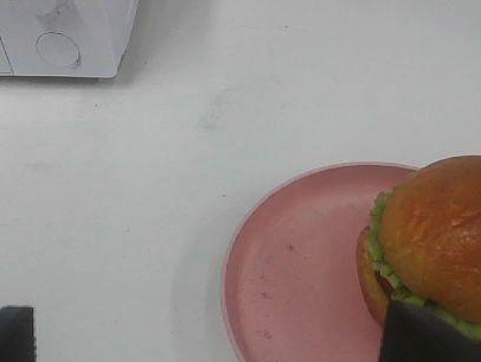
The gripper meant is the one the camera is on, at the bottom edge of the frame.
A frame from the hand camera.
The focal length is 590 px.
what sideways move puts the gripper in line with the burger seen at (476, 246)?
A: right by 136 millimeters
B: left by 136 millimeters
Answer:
A
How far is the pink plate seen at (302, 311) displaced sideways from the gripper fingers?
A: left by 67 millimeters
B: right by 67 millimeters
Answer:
B
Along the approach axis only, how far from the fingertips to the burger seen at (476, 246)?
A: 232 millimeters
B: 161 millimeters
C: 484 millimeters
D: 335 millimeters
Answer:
B
